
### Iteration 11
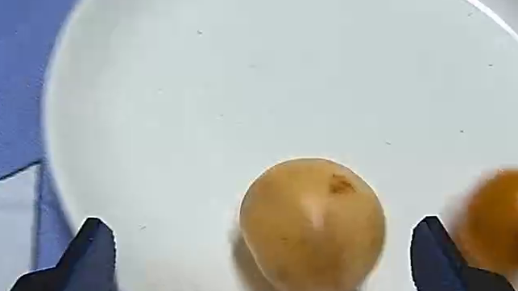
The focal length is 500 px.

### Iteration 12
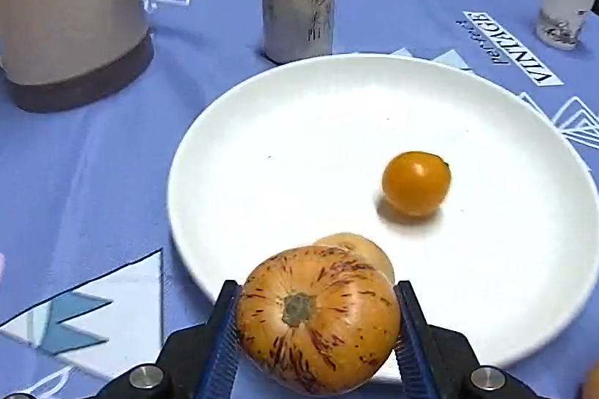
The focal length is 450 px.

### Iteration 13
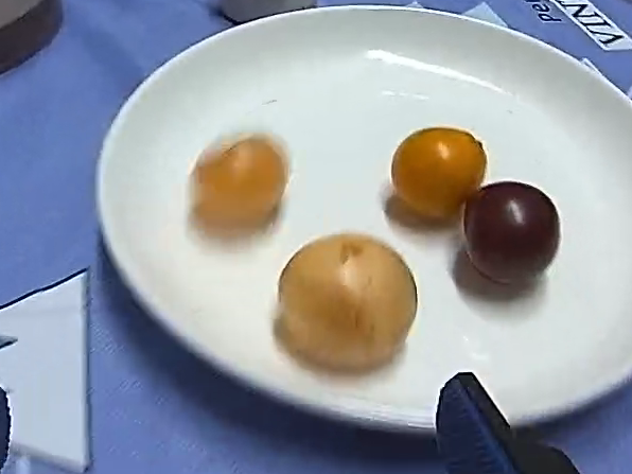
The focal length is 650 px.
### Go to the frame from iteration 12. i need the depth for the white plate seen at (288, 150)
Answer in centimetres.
30.3 centimetres

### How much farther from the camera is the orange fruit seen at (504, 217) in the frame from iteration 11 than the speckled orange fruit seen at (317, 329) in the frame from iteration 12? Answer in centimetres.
5.5 centimetres

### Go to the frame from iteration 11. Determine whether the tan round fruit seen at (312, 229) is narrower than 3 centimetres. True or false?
false

